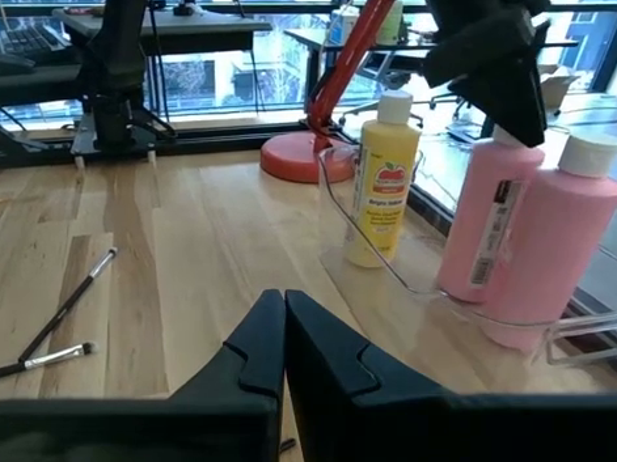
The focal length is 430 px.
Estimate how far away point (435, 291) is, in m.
0.39
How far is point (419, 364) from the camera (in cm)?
31.8
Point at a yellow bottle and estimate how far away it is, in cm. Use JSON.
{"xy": [385, 179], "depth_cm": 36.9}
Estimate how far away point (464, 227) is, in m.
0.35
